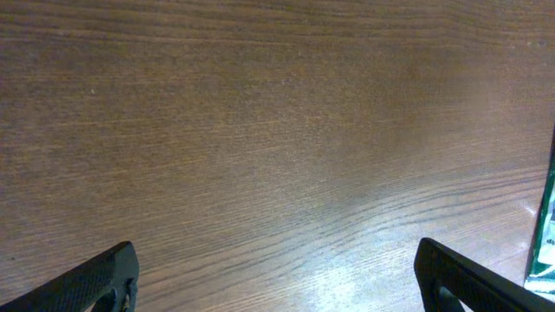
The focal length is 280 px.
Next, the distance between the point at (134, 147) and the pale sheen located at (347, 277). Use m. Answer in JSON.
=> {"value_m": 0.194}
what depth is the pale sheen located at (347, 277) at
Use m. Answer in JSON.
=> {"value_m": 0.239}
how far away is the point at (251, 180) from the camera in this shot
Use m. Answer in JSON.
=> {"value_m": 0.199}
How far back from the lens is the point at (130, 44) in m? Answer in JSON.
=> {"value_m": 0.164}
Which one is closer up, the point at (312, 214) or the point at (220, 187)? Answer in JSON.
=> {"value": "point at (220, 187)"}
